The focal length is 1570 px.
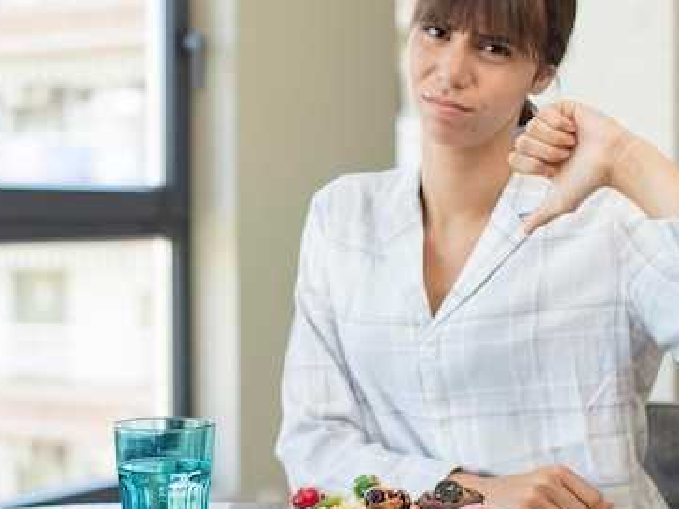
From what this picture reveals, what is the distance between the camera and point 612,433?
5.55 feet

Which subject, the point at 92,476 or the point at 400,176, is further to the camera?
the point at 92,476

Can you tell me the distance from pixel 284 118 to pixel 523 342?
1.88 meters

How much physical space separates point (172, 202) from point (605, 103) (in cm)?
96

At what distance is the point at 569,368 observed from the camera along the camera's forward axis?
1698 mm

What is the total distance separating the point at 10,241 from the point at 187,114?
59cm

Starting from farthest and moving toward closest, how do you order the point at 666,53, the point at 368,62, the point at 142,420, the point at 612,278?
1. the point at 368,62
2. the point at 666,53
3. the point at 612,278
4. the point at 142,420

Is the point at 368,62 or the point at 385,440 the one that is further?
the point at 368,62

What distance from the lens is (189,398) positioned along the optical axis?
3.45 metres

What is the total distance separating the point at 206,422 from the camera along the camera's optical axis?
4.40ft

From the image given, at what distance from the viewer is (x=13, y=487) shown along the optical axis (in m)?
3.16

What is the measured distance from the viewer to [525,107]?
6.08 ft

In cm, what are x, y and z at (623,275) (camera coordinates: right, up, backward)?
(31, -2, -171)

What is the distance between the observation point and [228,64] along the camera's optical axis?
338 cm

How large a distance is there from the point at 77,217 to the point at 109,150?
0.22 meters

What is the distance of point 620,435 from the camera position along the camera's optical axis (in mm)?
1697

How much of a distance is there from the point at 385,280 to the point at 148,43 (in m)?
1.80

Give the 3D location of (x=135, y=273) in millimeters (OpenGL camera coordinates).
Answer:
(-441, -40, -3395)

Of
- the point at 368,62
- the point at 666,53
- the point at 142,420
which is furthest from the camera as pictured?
the point at 368,62

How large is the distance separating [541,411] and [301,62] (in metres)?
1.97

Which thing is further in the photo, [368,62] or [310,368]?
[368,62]

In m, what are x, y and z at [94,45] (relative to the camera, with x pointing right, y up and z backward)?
(-0.52, 0.44, -3.34)

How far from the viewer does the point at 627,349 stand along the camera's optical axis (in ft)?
5.63
